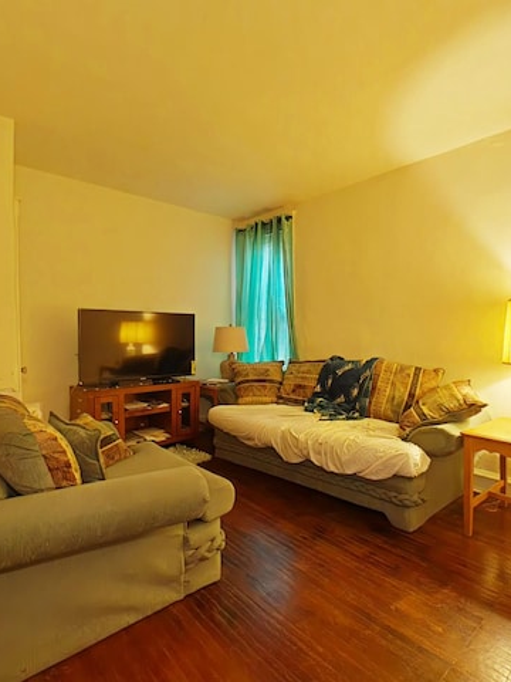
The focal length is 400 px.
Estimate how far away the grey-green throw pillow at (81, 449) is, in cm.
173.5
